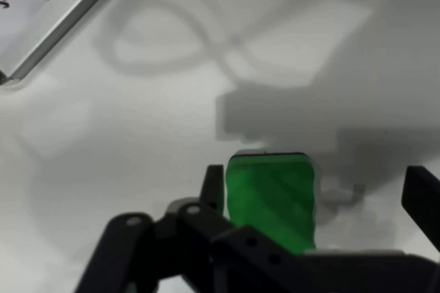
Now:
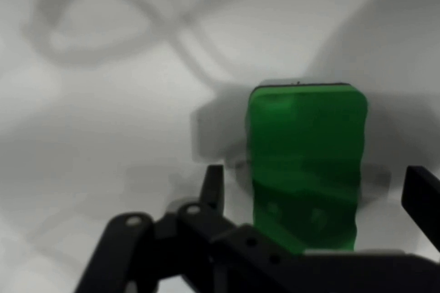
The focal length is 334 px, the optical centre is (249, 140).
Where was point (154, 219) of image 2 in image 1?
on the gripper
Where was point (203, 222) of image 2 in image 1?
on the gripper
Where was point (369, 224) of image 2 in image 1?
hidden
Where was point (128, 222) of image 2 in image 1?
on the gripper
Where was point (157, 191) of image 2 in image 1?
hidden
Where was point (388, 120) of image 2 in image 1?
[336, 180]
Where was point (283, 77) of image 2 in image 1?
[253, 148]
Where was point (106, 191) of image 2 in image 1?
hidden
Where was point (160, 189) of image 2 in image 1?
hidden
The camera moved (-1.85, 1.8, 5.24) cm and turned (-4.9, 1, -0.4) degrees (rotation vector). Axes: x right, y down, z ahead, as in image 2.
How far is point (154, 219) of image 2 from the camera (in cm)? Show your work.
In image 1: it moves with the camera, so can't triangulate
Depth by eye: about 19.3 cm
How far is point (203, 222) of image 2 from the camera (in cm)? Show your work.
In image 1: it moves with the camera, so can't triangulate
Depth by eye: about 10.8 cm
